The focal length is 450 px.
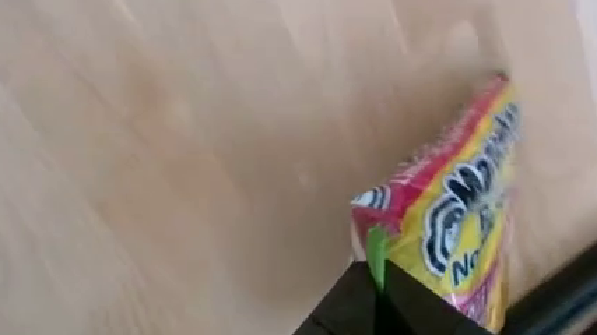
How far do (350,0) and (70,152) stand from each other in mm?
119

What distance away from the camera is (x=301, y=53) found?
0.596ft

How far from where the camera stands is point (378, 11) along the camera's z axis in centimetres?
19.0

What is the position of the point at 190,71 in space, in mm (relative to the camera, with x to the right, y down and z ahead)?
(-39, -34, 168)

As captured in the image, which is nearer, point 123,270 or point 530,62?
point 123,270

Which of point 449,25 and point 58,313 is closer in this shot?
point 58,313

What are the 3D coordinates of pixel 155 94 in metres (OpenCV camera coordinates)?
(-0.050, -0.026, 0.165)

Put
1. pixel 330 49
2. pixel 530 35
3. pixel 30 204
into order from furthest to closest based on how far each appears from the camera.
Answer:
1. pixel 530 35
2. pixel 330 49
3. pixel 30 204

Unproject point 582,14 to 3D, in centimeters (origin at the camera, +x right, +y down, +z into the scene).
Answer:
(14.8, -8.0, 23.2)

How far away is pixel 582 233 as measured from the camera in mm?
267

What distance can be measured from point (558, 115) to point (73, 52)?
0.766ft

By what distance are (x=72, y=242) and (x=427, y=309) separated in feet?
0.446

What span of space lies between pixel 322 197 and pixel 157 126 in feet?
0.240

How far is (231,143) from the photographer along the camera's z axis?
17.8cm

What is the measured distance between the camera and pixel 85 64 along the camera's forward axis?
0.156m

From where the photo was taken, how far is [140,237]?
6.75 inches

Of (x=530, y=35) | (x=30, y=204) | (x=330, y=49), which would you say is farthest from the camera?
(x=530, y=35)

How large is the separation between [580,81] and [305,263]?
18.2 centimetres

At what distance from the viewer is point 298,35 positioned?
0.180 m

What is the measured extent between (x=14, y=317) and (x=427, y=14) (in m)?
0.201

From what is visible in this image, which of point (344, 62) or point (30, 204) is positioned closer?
point (30, 204)

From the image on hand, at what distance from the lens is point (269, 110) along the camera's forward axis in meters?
0.181

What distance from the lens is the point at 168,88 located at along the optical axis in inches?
6.55
